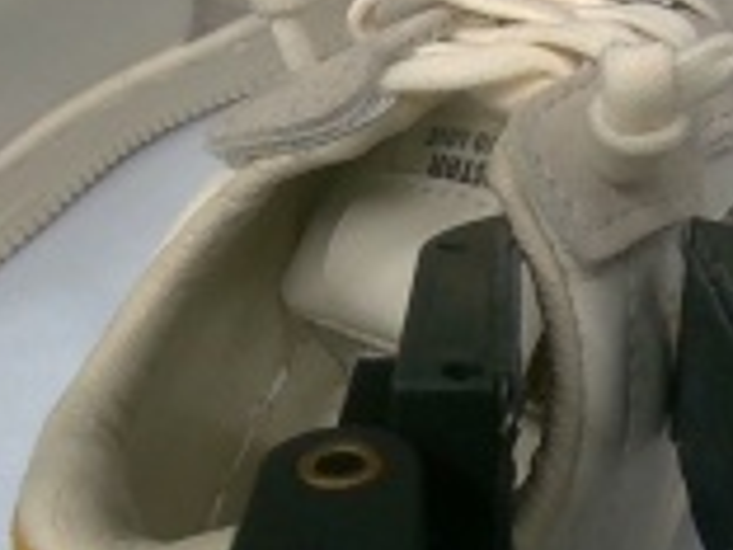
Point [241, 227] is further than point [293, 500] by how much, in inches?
1.9 inches
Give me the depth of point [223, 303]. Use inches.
4.6 inches
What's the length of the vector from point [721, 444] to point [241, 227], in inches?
2.3 inches
